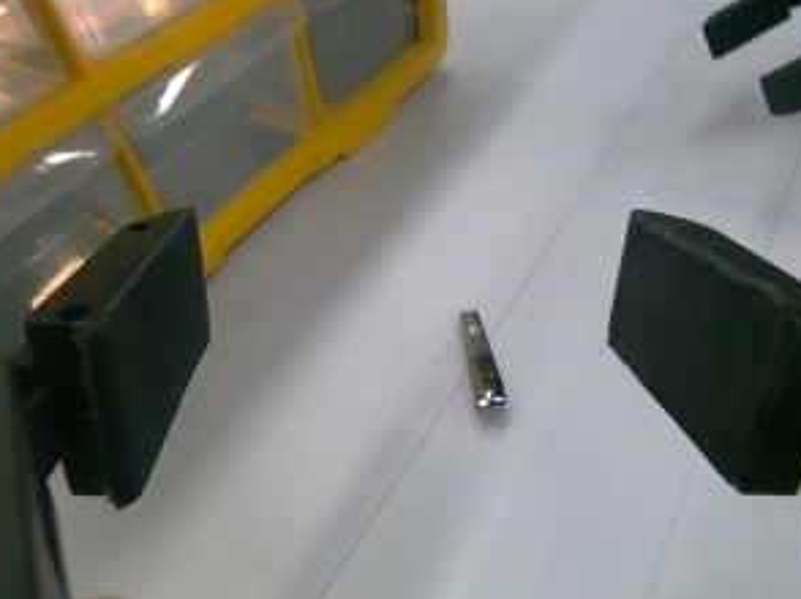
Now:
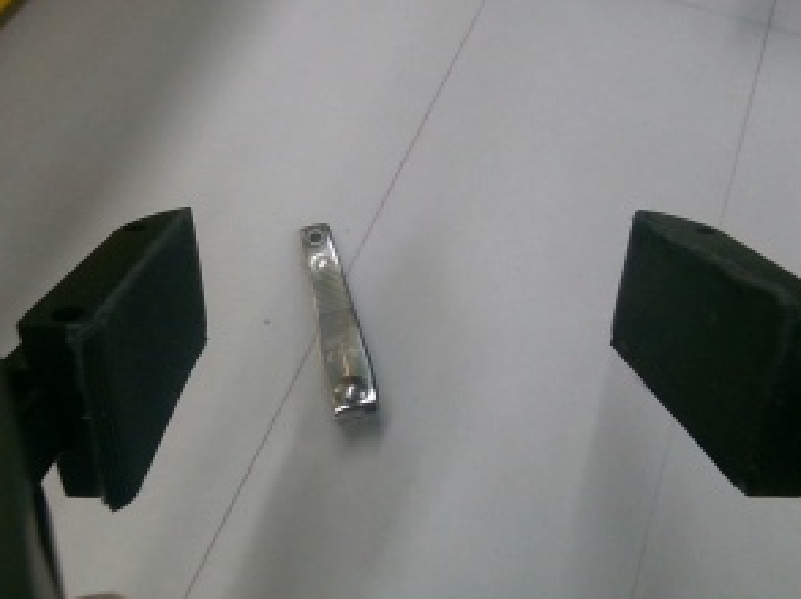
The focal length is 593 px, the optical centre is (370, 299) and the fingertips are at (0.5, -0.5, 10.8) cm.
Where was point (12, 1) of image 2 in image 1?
[292, 189]
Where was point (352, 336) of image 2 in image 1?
[490, 367]
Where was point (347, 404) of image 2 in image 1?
[486, 400]
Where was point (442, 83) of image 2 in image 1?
[552, 239]
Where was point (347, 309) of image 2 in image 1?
[486, 354]
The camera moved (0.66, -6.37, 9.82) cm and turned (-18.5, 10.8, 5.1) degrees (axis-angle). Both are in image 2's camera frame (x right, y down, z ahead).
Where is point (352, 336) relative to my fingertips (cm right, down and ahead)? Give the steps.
Same point in image 1: (490, 367)
Lens distortion: small
Without the rotation = (490, 367) rotated by (18.5, -10.8, -5.1) degrees = (374, 168)
Shift in y = 168 - 336 = -168 px
Pixels from centre = 168 - 299 = -131 px
Depth = (focal length * move down - pixels from centre * move ahead) / shift = (593 * (-6.37) - (-131) * 9.82) / (-168) = (-3777.41 - (-1286.42)) / (-168) = -2490.99 / (-168) = 14.8 cm
Right of the camera = (x - centre x) * depth / focal length = (352 - 370) * 14.8 / 593 = -0.4 cm
Down from the camera = (y - centre y) * depth / focal length = (336 - 299) * 14.8 / 593 = 0.9 cm
From the fingertips = (right, down, depth) - fingertips = (-0.4, 0.9, 14.8) - (0.5, -0.5, 10.8) = (-0.9, 1.4, 4.0) cm
Is that point where the fingertips would close? no
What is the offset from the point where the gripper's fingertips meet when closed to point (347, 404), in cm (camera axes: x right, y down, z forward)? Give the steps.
Same point in image 1: (486, 400)
Lens distortion: small
Without the rotation = (486, 400) rotated by (18.5, -10.8, -5.1) degrees = (372, 201)
Shift in y = 201 - 404 = -203 px
Pixels from centre = 201 - 299 = -98 px
Depth = (focal length * move down - pixels from centre * move ahead) / shift = (593 * (-6.37) - (-98) * 9.82) / (-203) = (-3777.41 - (-962.36)) / (-203) = -2815.05 / (-203) = 13.9 cm
Right of the camera = (x - centre x) * depth / focal length = (347 - 370) * 13.9 / 593 = -0.5 cm
Down from the camera = (y - centre y) * depth / focal length = (404 - 299) * 13.9 / 593 = 2.5 cm
From the fingertips = (right, down, depth) - fingertips = (-0.5, 2.5, 13.9) - (0.5, -0.5, 10.8) = (-1.0, 3.0, 3.1) cm
Is that point where the fingertips would close? no
